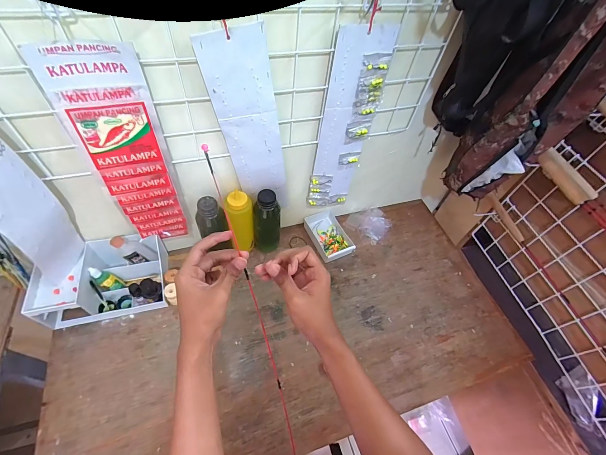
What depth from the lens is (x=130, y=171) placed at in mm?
493

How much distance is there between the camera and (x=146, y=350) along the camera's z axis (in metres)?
0.612

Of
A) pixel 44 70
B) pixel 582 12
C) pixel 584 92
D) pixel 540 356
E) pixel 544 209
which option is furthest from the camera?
pixel 540 356

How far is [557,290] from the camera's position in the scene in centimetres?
64.0

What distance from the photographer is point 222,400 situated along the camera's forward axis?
575mm

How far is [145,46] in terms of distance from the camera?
1.303 ft

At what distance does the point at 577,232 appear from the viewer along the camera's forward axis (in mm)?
588

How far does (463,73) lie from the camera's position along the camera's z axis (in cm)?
49.8

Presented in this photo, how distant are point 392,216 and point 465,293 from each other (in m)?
0.279

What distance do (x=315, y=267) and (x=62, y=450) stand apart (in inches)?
22.00

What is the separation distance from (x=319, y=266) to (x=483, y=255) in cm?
66.1

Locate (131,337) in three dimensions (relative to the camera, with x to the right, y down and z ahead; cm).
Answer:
(-35.8, 23.0, 61.6)

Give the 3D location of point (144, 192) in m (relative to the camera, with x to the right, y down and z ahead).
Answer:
(-0.290, -0.063, 0.539)

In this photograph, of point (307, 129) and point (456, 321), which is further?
point (456, 321)

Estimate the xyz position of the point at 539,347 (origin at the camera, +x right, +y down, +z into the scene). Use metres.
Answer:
(0.586, 0.296, 0.732)

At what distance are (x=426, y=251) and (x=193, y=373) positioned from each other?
683 millimetres

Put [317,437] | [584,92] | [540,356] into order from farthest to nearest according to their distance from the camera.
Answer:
[540,356]
[317,437]
[584,92]

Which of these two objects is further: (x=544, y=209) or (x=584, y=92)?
(x=544, y=209)

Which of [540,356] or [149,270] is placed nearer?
[149,270]

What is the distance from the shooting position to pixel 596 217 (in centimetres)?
53.6

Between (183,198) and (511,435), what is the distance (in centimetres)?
108.6

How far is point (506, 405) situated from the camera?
827 mm

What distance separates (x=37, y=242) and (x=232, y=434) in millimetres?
476
